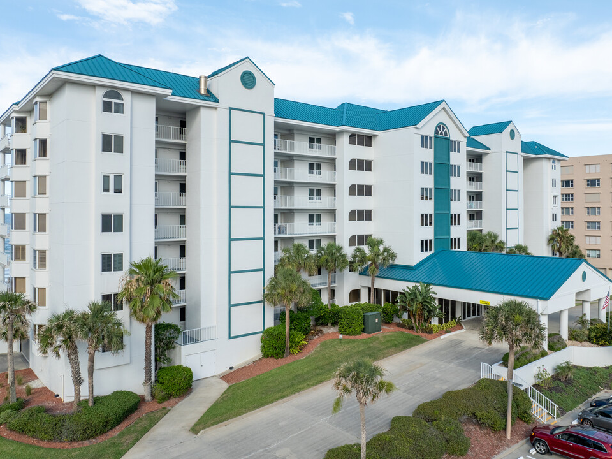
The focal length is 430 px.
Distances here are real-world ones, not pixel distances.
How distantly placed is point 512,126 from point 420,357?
1516 inches

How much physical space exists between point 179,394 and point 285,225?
17741mm

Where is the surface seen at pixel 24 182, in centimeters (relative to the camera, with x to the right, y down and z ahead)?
(-2087, -353, 3257)

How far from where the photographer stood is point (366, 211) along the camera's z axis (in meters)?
45.4

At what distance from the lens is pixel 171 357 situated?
30.9m

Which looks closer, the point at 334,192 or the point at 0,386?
the point at 0,386

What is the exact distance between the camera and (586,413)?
23101 millimetres

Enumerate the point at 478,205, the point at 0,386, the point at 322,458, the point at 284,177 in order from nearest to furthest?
the point at 322,458, the point at 0,386, the point at 284,177, the point at 478,205

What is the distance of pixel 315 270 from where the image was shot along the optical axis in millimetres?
36991

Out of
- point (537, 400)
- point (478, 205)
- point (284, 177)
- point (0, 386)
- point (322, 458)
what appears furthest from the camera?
point (478, 205)

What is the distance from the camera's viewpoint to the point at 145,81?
28.6m

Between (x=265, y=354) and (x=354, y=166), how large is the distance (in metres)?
21.0

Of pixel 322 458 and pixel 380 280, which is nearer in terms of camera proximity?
pixel 322 458

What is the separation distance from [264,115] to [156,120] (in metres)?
8.41

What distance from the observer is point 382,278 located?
4289 centimetres

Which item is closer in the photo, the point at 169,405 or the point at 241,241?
the point at 169,405

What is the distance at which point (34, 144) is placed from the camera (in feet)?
98.0

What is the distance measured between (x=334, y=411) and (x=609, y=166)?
80355mm

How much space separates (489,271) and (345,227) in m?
13.9

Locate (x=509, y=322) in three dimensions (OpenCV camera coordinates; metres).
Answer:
(10.33, 4.72, 21.85)

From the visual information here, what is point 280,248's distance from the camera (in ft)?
132

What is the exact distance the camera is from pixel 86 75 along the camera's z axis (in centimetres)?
2618

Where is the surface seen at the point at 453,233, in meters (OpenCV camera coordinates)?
(16.28, 0.38, 47.47)
